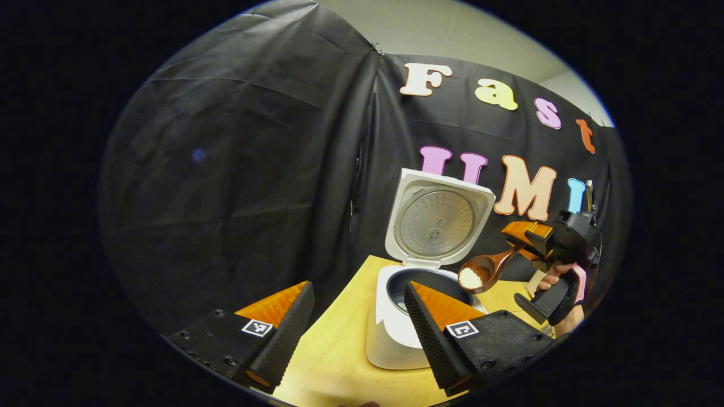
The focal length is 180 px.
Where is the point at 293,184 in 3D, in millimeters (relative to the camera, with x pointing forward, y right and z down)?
(501, -196, -73)

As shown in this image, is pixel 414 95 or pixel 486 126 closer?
pixel 486 126

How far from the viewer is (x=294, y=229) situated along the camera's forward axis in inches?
21.30

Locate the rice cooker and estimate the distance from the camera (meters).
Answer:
(396, 333), 0.173 meters

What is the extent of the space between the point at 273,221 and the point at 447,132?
790 mm

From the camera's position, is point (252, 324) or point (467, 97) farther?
point (467, 97)

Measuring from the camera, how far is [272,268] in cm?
47.3

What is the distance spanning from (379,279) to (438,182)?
252mm

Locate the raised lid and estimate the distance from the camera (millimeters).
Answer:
(438, 217), 365 millimeters

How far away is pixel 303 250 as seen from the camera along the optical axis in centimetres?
60.9

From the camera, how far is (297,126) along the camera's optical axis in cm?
45.2

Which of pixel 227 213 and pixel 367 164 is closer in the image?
pixel 227 213

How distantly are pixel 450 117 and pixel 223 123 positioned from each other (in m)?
0.847

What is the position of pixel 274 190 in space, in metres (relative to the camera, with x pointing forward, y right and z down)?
(0.442, -0.230, -0.048)

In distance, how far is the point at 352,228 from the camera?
867mm

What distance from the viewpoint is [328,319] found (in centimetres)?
34.6

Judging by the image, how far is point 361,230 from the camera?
831 mm

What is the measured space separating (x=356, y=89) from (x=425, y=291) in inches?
34.74

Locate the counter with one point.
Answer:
(334, 362)

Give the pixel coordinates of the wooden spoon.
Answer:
(488, 270)

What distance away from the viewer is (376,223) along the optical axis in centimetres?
81.4
